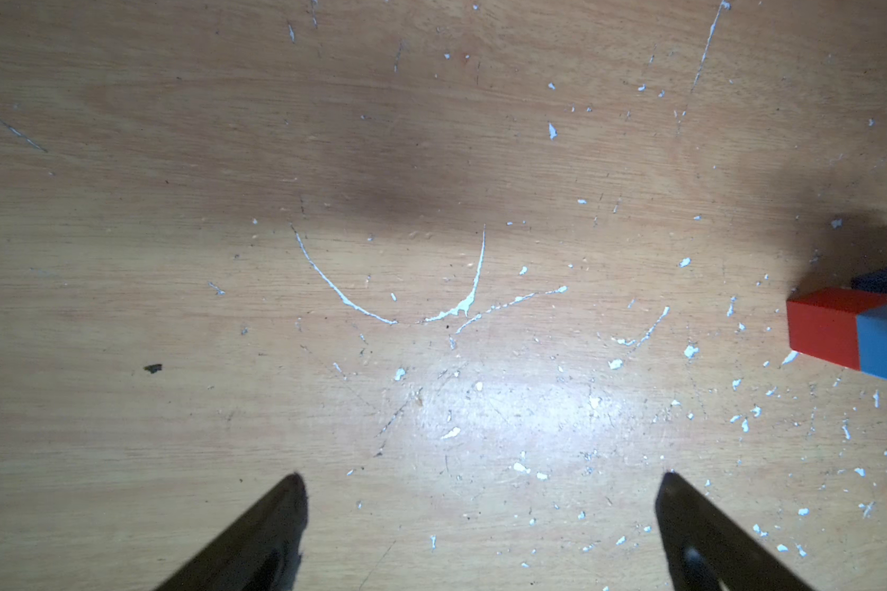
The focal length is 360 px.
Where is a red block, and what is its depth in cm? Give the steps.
Pixel: (823, 312)
Endpoints: (836, 363), (846, 289)
Size in the image = √((846 − 836)² + (363 − 289)²) = 75 px
Actual size ≈ 4.6 cm
Distance = focal length × actual size / size in the image = 360 × 4.6 / 75 = 22.1 cm
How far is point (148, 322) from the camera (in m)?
0.18
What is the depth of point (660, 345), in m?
0.22
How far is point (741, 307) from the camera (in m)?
0.23
